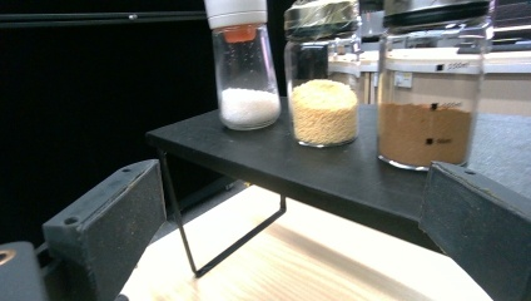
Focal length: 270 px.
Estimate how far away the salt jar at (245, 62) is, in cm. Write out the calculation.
Actual size ~ 5.6 cm
Endpoints: (215, 66), (271, 59)
Size in pixels = sqrt((271 - 215)**2 + (66 - 59)**2) = 56 px
Distance = focal length * actual size / size in pixels = 270 * 5.6 / 56 = 27.0 cm
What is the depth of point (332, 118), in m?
0.21
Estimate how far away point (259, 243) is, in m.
0.44
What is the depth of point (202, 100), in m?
1.41
